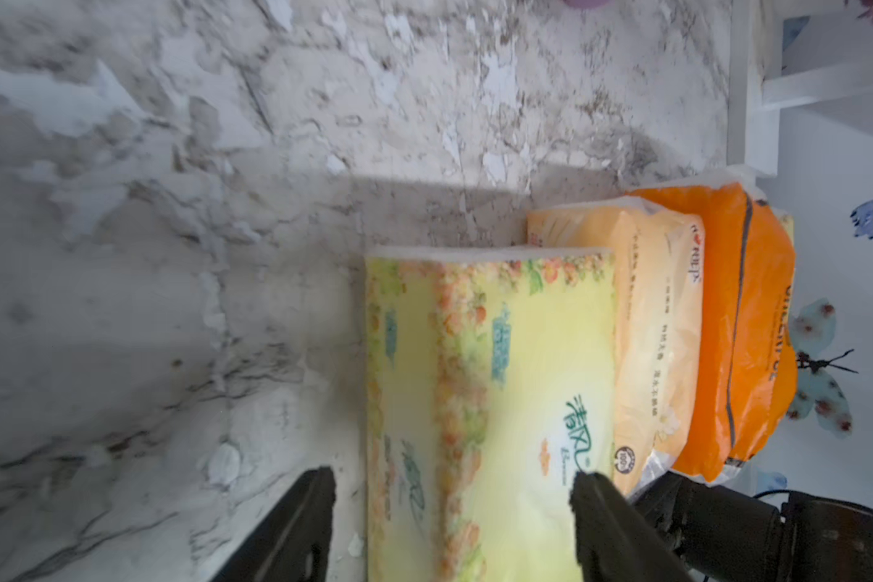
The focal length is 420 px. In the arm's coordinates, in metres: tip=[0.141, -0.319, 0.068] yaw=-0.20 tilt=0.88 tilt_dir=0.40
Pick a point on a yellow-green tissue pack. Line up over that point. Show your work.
Yellow-green tissue pack: pixel (495, 424)
Where the gripper would land: (326, 417)
Offset right in the picture ≈ 0.024 m
Offset up in the picture ≈ 0.006 m
Picture right, in the arm's axes = (cos(yaw), sin(yaw)) = (cos(-0.20), sin(-0.20)) = (0.980, -0.199)
Picture up, in the arm's axes = (-sin(yaw), cos(yaw)) = (0.199, 0.980)
Move = offset right · picture right + offset up · picture up = 0.024 · (0.980, -0.199) + 0.006 · (0.199, 0.980) = (0.025, 0.001) m
New position = tip + move = (0.141, -0.319) + (0.025, 0.001) = (0.166, -0.318) m
Length of the move = √(0.025² + 0.001²) = 0.025 m
Already lined up (within 0.02 m)? 0.025 ≥ 0.02, so no
